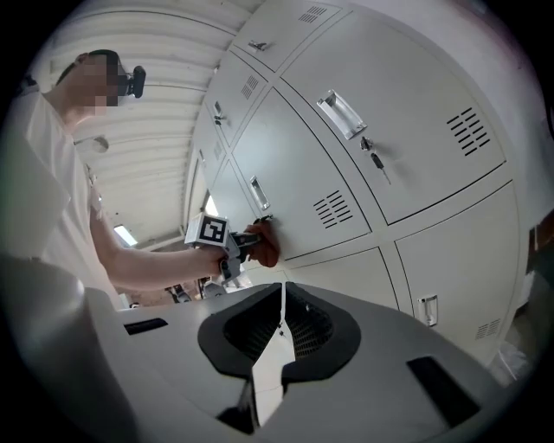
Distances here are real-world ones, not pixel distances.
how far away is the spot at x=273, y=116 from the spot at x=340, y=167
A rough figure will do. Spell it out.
twenty-two centimetres
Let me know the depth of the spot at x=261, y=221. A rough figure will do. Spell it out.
thirty-eight centimetres
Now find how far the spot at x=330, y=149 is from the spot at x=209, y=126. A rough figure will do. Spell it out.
sixty centimetres
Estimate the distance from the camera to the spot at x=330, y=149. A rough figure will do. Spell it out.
twenty-two centimetres
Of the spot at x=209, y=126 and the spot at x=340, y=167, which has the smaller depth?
the spot at x=340, y=167
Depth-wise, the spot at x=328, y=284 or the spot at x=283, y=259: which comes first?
the spot at x=328, y=284
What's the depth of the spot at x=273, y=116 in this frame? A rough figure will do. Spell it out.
twenty-eight centimetres
